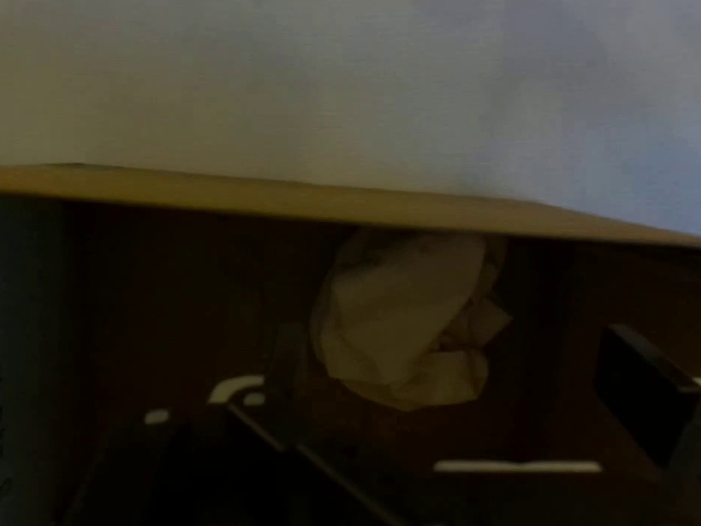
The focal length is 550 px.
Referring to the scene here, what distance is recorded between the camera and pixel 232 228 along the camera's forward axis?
1.743 feet

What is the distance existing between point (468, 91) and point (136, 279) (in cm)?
36.7

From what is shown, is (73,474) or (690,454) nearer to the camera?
(690,454)

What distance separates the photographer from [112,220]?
1.721 feet

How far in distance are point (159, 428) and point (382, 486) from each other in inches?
1.80

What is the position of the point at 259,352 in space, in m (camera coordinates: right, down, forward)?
(-0.092, 0.091, 0.555)

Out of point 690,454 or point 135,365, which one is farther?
point 135,365

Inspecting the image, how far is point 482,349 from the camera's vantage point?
55.6cm

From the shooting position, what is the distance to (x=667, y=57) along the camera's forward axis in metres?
0.52

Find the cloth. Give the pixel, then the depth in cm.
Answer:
(402, 324), 49.9 cm

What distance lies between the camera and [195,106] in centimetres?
50.3

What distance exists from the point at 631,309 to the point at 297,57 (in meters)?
0.35

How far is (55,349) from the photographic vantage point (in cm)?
47.4

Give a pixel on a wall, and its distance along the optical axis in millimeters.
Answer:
[318, 85], 506 millimeters

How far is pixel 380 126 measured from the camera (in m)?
0.52

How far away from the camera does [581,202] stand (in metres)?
0.54

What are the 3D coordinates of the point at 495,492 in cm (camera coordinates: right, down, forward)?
(2.4, 3.8, 9.0)

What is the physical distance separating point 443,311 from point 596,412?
149 mm

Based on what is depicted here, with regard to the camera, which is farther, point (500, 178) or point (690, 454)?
point (500, 178)
